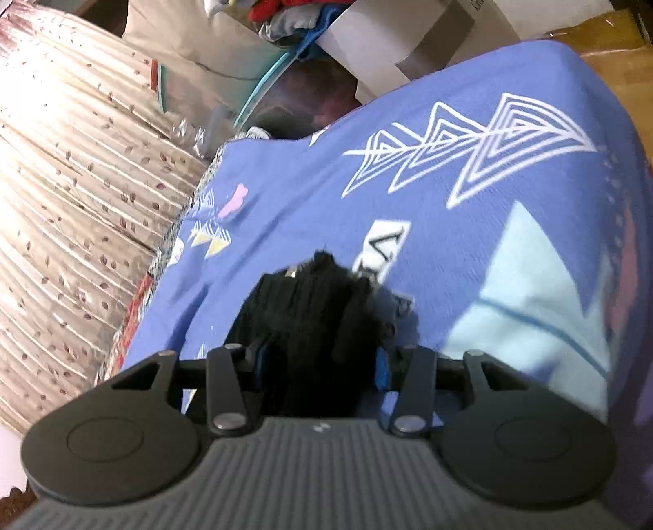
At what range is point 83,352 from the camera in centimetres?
109.4

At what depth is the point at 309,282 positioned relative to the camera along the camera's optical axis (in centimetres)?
13.1

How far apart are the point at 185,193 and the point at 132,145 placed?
0.34 metres

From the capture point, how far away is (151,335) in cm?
60.3

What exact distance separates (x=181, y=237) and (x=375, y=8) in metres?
0.63

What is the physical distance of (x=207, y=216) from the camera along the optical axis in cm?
64.3

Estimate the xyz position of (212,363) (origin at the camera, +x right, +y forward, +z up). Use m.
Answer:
(-0.032, 0.081, -0.030)

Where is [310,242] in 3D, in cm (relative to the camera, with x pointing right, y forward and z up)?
(-1.0, 26.1, 1.4)

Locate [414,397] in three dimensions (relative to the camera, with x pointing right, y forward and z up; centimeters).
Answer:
(2.2, 6.4, -3.3)

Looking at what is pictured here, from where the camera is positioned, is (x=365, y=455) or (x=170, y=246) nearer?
(x=365, y=455)

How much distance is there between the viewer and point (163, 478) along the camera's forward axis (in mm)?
36

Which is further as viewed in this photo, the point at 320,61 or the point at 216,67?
the point at 216,67

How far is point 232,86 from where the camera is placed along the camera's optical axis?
57.8 centimetres

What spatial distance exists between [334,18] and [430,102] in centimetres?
22.5

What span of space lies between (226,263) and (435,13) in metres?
0.54

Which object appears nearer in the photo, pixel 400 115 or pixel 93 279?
pixel 400 115

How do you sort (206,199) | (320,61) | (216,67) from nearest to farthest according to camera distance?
(320,61) → (216,67) → (206,199)

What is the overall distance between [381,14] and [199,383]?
0.41m

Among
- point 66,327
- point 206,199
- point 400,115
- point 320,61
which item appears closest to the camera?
point 400,115

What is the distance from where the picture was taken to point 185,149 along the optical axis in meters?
1.18

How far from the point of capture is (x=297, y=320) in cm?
12.4

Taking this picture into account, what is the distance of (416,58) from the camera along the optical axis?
1.032 ft

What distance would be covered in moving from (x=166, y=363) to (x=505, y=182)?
15.9 centimetres
